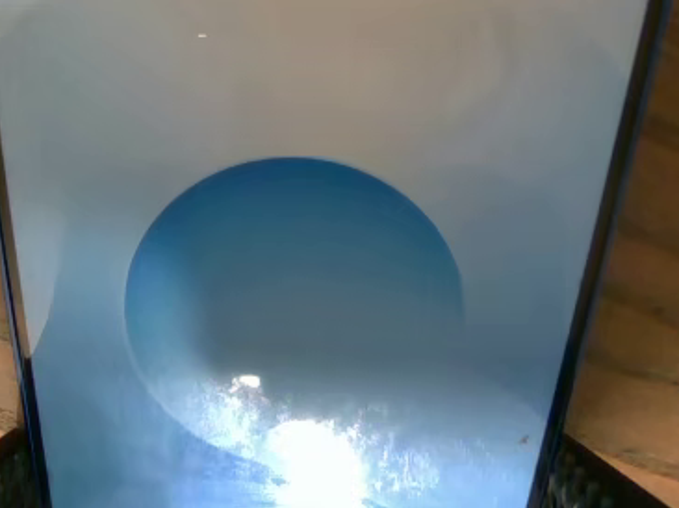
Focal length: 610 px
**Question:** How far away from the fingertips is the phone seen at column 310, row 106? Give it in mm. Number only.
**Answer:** 57

